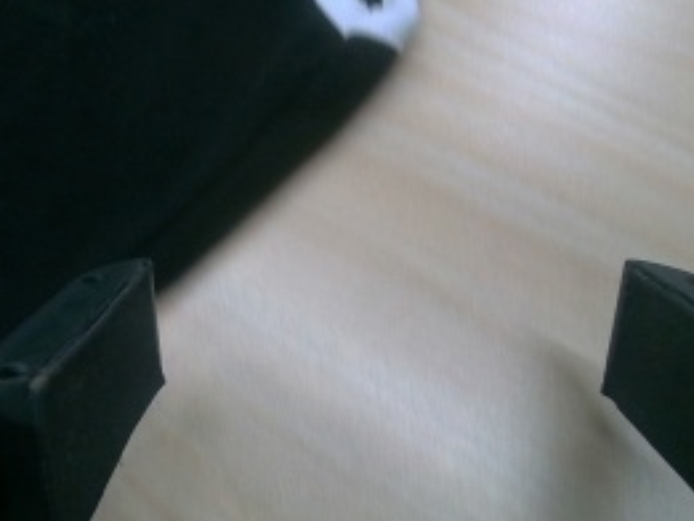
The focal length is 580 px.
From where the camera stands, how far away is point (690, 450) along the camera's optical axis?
79mm

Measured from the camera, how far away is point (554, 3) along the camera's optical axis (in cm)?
16.9

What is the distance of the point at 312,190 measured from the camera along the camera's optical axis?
5.47 inches

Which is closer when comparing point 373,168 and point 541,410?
point 541,410

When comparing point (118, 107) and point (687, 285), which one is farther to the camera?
point (118, 107)

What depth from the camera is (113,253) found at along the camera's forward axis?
129mm

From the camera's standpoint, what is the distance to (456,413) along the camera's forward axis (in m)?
0.116

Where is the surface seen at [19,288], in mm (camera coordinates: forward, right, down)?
(125, -72, 6)

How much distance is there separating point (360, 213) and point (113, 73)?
0.078m

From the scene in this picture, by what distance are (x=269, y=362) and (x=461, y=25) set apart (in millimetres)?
110

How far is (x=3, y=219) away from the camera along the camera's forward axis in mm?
131

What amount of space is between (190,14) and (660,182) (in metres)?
0.132

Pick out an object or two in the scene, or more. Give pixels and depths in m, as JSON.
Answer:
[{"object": "cloth", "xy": [6, 102], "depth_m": 0.147}]

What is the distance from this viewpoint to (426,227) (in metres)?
0.135

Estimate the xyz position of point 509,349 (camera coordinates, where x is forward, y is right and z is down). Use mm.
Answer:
(122, 34, 19)

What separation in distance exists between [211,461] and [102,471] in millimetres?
39

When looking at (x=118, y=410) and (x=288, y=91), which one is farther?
(x=288, y=91)

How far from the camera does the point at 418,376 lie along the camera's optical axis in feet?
0.393
